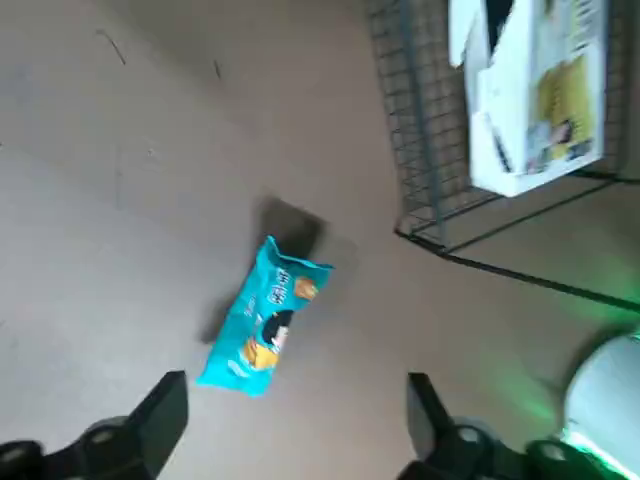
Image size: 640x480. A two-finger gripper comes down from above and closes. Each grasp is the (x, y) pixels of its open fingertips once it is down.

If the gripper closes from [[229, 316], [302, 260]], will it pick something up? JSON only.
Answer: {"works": false, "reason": "slips"}

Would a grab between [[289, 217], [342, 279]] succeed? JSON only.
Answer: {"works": false, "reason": "slips"}

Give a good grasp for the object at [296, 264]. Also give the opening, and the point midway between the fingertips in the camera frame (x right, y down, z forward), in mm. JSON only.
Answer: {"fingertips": [[225, 283], [297, 329]], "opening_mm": 69, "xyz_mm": [-43, 48, 284]}

